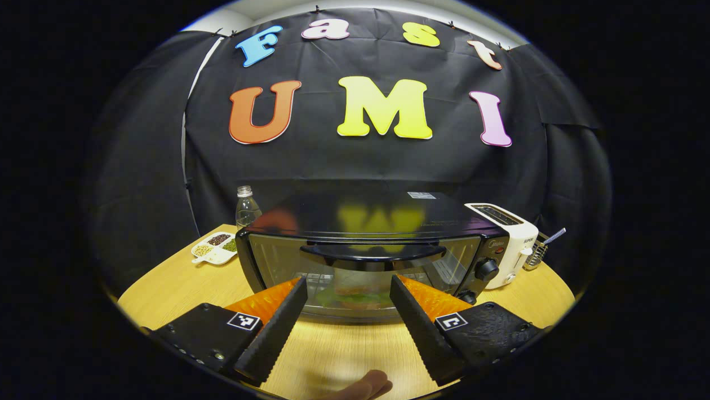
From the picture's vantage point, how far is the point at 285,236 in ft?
0.500

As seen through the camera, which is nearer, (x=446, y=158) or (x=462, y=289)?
(x=462, y=289)

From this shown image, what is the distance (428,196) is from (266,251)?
0.274 meters

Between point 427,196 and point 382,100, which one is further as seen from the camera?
point 382,100

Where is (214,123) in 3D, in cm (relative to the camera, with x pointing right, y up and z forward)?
(-56.4, 35.7, 49.5)

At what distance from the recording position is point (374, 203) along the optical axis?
0.828ft

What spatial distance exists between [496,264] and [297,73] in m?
0.814

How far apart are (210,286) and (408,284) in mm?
375

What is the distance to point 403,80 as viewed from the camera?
0.502 metres

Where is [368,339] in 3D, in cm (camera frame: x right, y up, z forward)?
(2.1, -22.3, 18.0)

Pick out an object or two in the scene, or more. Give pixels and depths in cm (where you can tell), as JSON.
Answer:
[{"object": "electric oven", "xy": [362, 250], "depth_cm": 13.9}, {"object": "desk", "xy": [179, 278]}]

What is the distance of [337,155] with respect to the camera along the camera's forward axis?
1.799 feet

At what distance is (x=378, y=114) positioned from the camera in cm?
52.2

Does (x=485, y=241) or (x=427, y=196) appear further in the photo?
(x=427, y=196)

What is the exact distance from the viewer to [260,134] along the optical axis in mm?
529

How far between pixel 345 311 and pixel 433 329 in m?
0.166

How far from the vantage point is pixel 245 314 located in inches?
2.60

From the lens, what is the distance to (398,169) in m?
0.551
